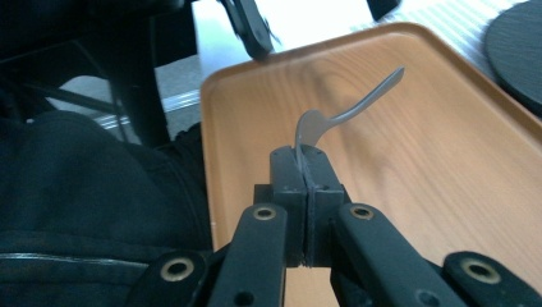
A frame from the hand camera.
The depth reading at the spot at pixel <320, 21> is 37.7 cm.
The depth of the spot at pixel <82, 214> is 18.9 cm.
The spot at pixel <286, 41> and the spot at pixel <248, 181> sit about 21.1 cm from each other.
